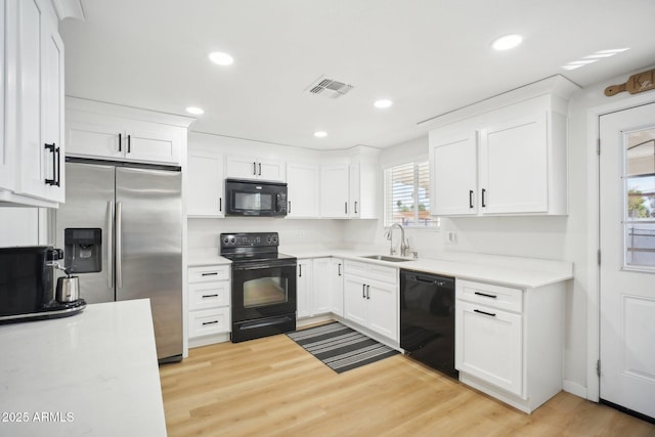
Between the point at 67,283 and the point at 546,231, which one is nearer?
the point at 67,283

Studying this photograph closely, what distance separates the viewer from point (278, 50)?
74.7 inches

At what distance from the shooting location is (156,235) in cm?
290

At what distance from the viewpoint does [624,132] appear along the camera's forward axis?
2.21 m

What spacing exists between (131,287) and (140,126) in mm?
1474

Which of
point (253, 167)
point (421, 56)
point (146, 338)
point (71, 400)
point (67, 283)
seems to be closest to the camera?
point (71, 400)

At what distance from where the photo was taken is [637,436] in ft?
6.42

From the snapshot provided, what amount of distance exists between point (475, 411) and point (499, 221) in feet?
5.31

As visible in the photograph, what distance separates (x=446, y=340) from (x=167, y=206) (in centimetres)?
279

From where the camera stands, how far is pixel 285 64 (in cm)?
206

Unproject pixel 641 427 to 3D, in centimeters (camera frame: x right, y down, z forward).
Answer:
(205, 136, 204)

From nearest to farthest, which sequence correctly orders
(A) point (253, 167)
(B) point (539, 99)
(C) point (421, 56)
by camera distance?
(C) point (421, 56) < (B) point (539, 99) < (A) point (253, 167)

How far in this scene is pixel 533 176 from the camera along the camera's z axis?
2371 millimetres

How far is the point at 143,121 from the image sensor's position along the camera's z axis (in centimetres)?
292

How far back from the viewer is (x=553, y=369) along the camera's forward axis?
2385 mm

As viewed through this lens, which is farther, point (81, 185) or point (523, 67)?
point (81, 185)

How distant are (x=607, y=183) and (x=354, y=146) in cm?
270

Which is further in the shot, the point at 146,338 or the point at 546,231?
the point at 546,231

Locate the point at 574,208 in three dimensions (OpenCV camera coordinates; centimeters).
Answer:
(192, -8, 243)

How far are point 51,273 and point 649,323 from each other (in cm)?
364

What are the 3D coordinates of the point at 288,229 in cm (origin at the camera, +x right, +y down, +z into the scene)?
(-58, 16, 457)

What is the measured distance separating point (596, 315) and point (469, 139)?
1.68 m

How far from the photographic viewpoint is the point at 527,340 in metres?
2.14
